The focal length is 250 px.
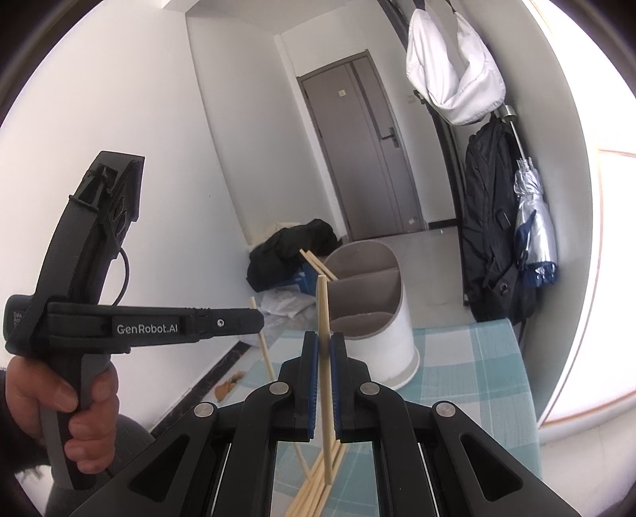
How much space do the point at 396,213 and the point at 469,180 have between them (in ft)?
7.02

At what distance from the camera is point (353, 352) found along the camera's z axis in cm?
26.9

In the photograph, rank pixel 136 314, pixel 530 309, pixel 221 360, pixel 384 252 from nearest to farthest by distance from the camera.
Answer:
pixel 136 314, pixel 384 252, pixel 530 309, pixel 221 360

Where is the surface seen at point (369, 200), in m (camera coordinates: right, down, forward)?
(0.464, -0.791, 2.458)

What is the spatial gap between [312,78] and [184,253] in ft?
7.58

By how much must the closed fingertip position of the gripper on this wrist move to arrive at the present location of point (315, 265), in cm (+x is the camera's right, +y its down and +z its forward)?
(-1.4, -5.1, 19.4)

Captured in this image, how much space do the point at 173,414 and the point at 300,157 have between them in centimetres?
221.3

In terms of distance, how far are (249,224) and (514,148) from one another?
1408mm

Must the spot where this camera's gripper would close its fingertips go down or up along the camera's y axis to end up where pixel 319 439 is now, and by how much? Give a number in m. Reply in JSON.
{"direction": "down", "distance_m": 0.158}

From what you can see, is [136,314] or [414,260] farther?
[414,260]

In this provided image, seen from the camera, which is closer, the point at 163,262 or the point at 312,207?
the point at 163,262

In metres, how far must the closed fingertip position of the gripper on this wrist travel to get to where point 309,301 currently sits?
1.20

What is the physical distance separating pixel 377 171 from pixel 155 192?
203.3 cm

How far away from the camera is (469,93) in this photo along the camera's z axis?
279 millimetres

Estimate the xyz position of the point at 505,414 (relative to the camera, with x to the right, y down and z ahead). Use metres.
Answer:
(0.197, 0.152, 0.182)

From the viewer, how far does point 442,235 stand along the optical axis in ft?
6.84

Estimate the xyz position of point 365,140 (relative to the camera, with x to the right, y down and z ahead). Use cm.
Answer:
(40.1, -135.5, 217.2)

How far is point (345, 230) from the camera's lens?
2.70 metres

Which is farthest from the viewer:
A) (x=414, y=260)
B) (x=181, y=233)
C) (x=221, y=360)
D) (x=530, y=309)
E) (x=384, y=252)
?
(x=414, y=260)

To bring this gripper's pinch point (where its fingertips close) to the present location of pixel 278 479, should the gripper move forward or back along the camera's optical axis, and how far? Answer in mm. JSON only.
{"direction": "forward", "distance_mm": 71}

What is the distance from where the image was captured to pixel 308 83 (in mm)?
2046

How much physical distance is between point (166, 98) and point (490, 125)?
56.78 inches

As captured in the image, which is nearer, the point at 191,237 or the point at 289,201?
the point at 191,237

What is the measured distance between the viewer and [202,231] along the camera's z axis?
1115 mm

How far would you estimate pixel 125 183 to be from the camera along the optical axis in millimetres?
108

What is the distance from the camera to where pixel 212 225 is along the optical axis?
1.17 metres

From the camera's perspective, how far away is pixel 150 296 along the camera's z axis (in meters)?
0.84
